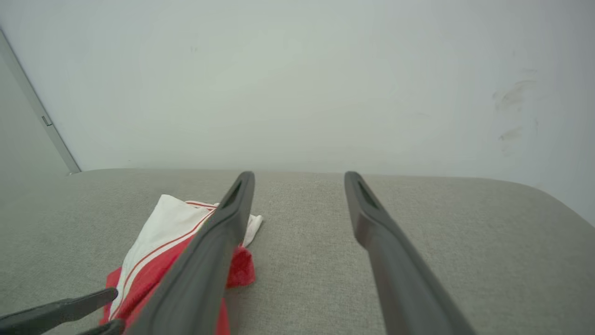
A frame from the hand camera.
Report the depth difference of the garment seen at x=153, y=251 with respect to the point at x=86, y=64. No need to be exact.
Approximately -432 millimeters
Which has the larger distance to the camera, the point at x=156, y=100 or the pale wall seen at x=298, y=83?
The point at x=156, y=100
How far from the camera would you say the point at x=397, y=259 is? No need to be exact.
Approximately 65 millimeters
